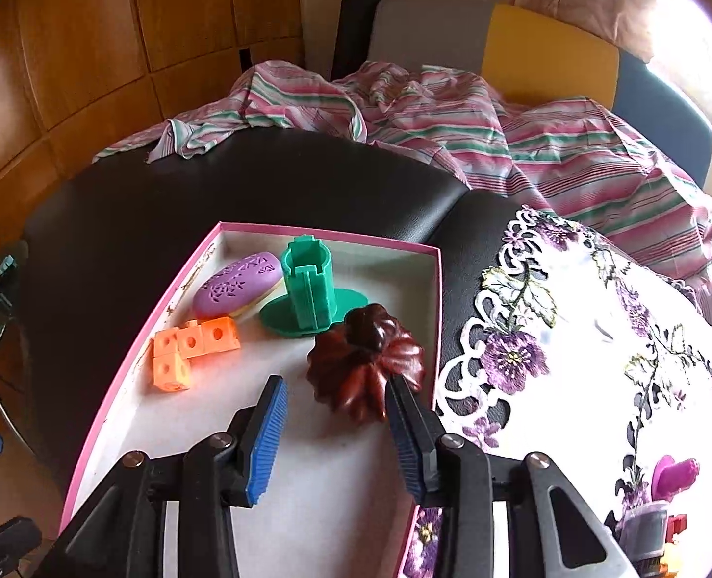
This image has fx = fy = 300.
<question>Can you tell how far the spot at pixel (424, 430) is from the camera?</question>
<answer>8.3 cm</answer>
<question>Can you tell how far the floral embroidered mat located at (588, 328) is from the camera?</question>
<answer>21.2 cm</answer>
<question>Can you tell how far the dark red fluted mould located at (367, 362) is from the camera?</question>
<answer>14.1 cm</answer>
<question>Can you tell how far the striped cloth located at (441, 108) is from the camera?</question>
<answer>49.6 cm</answer>
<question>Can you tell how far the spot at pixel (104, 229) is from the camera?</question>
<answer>31.1 cm</answer>
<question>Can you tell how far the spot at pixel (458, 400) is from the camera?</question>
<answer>17.5 cm</answer>
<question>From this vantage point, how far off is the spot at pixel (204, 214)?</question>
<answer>31.3 cm</answer>
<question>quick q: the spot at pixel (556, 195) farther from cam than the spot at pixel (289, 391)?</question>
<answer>yep</answer>
